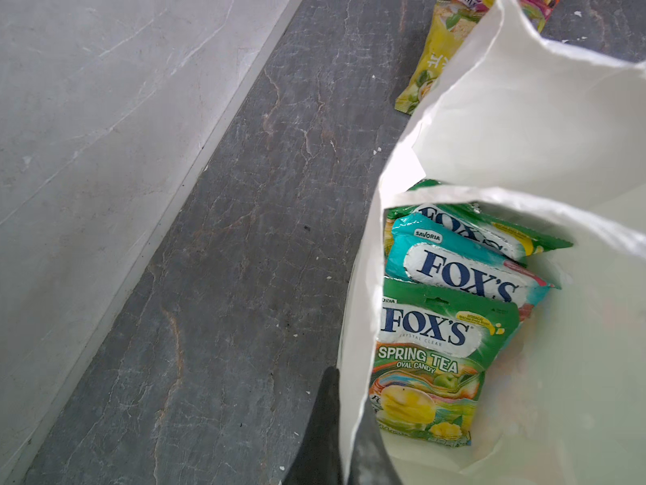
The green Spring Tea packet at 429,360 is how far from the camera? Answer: Maybe 22.8 cm.
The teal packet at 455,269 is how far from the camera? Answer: Maybe 20.5 cm.
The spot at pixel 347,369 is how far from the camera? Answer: Maybe 8.1 cm.
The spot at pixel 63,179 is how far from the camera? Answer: Maybe 28.7 cm.
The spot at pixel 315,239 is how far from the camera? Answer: Maybe 34.2 cm.
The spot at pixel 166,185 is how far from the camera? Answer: Maybe 38.7 cm.
